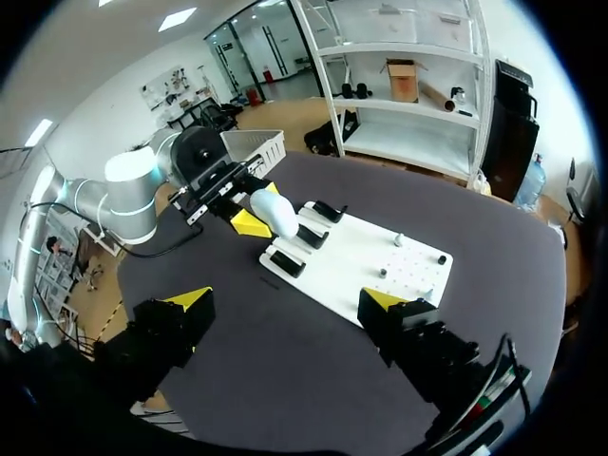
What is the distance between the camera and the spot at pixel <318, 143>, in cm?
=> Estimated at 175.2 cm.
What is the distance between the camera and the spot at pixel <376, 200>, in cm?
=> Estimated at 36.7 cm.
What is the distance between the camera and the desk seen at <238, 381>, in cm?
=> Estimated at 22.7 cm.
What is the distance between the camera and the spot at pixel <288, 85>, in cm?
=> Estimated at 350.2 cm.
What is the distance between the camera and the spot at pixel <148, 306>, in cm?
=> Estimated at 6.5 cm.
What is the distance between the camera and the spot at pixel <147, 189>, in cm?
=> Estimated at 29.1 cm.
